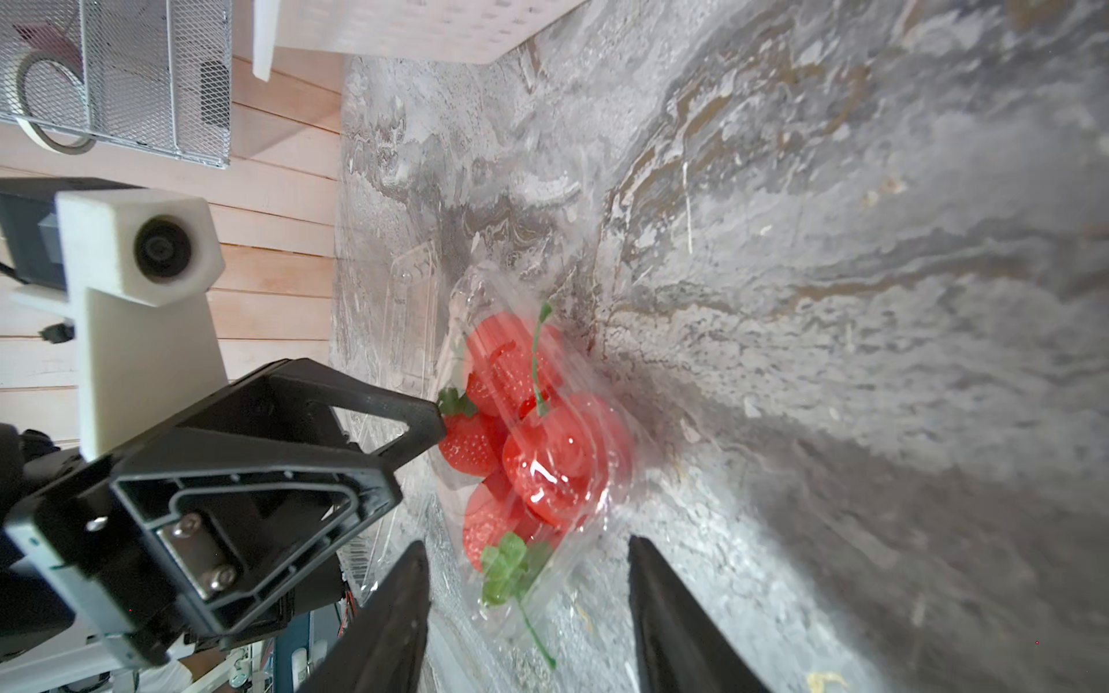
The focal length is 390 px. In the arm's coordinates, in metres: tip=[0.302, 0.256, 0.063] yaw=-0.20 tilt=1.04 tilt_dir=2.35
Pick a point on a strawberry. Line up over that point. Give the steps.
Strawberry: pixel (471, 446)
Spot straight below the gripper: (663, 515)
Gap right in the picture ≈ -0.063 m
Gap up in the picture ≈ 0.014 m
Picture right, in the arm's axes = (cos(yaw), sin(yaw)) = (cos(-0.20), sin(-0.20)) = (0.980, -0.199)
Picture up, in the arm's axes = (-sin(yaw), cos(yaw)) = (0.199, 0.980)
Move = gap right · picture right + gap up · picture up = -0.063 · (0.980, -0.199) + 0.014 · (0.199, 0.980) = (-0.059, 0.026) m
Goal = tip + move = (0.302, 0.256) + (-0.059, 0.026) = (0.243, 0.282) m
Distance to move = √((-0.059)² + 0.026²) = 0.064 m
Already lined up (within 0.02 m)? 0.064 ≥ 0.02, so no
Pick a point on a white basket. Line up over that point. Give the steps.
White basket: pixel (425, 30)
Spot straight below the gripper: (663, 515)
Gap right in the picture ≈ -0.070 m
Gap up in the picture ≈ 0.168 m
Picture right, in the arm's axes = (cos(yaw), sin(yaw)) = (cos(-0.20), sin(-0.20)) = (0.980, -0.199)
Picture up, in the arm's axes = (-sin(yaw), cos(yaw)) = (0.199, 0.980)
Move = gap right · picture right + gap up · picture up = -0.070 · (0.980, -0.199) + 0.168 · (0.199, 0.980) = (-0.035, 0.179) m
Goal = tip + move = (0.302, 0.256) + (-0.035, 0.179) = (0.267, 0.435) m
Distance to move = √((-0.035)² + 0.179²) = 0.182 m
Already lined up (within 0.02 m)? 0.182 ≥ 0.02, so no
